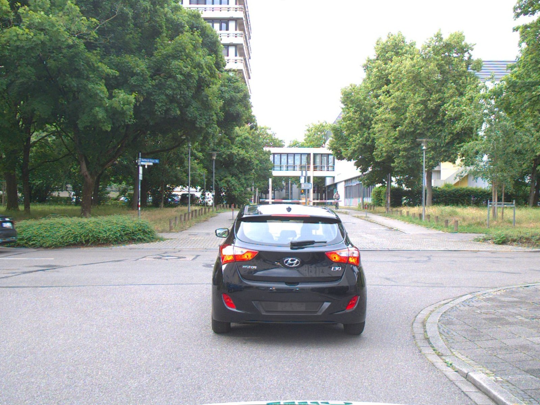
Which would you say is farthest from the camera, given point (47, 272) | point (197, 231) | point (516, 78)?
point (197, 231)

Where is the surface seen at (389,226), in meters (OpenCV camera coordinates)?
(5.94, 1.15, 26.88)

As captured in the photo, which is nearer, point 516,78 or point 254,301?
point 254,301

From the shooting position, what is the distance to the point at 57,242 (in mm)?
17691

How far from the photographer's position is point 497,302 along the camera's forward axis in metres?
8.39

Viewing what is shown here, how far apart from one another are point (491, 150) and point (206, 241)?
1507 cm

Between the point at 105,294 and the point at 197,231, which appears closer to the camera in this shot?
the point at 105,294

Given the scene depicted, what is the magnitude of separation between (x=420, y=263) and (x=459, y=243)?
656 centimetres

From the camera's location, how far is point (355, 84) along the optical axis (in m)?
47.0

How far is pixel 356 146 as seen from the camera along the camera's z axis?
136 feet

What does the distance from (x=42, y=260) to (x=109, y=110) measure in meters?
8.34

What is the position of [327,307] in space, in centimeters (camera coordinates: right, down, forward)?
(60, 104, 568)

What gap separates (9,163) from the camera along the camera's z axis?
3045 cm

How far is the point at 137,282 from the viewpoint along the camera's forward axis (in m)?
10.4

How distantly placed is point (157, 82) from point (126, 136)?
6335mm

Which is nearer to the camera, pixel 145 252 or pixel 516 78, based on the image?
pixel 145 252

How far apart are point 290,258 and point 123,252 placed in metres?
11.6

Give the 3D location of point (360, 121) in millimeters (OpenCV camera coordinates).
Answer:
(7180, -6085, 42826)

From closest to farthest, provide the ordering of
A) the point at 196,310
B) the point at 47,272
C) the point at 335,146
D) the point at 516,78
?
the point at 196,310 < the point at 47,272 < the point at 516,78 < the point at 335,146

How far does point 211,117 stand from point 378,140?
61.6ft

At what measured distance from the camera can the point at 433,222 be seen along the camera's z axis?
2773cm

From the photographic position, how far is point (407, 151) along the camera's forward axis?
1446 inches

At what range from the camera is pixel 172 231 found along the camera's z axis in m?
23.4
